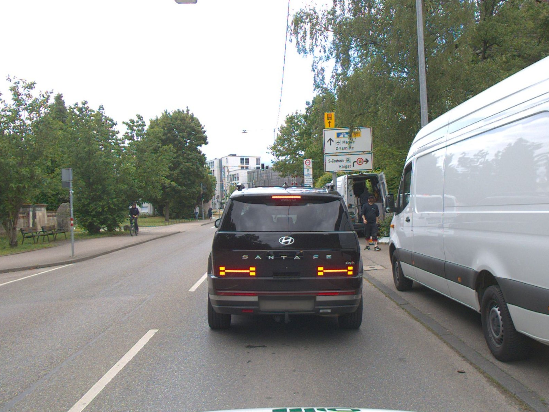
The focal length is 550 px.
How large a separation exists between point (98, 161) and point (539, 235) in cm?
2911

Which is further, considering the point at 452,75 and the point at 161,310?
the point at 452,75

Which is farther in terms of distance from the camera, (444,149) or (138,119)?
(138,119)

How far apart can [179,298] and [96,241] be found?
2024 cm

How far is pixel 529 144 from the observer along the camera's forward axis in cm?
466

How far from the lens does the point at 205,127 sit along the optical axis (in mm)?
60318

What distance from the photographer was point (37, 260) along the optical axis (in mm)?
18399

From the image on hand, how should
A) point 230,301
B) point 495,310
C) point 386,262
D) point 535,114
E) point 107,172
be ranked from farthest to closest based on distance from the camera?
point 107,172 > point 386,262 > point 230,301 > point 495,310 > point 535,114

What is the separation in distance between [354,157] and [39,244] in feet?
50.2

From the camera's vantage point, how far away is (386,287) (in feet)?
33.2

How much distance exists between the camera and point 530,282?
4.64m

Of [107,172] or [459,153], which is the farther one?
[107,172]

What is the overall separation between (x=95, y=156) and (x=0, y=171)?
1285cm

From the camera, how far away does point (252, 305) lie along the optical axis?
19.7 ft

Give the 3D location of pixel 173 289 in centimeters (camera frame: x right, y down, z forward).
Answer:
(-183, 144, 1012)

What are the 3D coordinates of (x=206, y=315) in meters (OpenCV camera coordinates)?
(-0.96, 1.45, 7.79)

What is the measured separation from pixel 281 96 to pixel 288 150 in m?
37.7

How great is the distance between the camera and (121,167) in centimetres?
3196

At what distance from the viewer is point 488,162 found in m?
5.51

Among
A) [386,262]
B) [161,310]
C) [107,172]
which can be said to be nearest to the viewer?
[161,310]

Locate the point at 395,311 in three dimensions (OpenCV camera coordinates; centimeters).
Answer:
(175, 146, 798)

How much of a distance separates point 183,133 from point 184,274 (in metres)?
50.6

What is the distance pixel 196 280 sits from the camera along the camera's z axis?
37.5 ft
